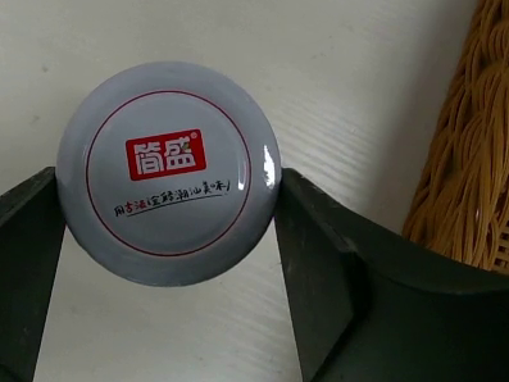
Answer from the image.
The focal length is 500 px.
In reality, the short white-lidded red-labelled jar is 5.9 cm wide.
The camera depth at the short white-lidded red-labelled jar is 13.0 cm.
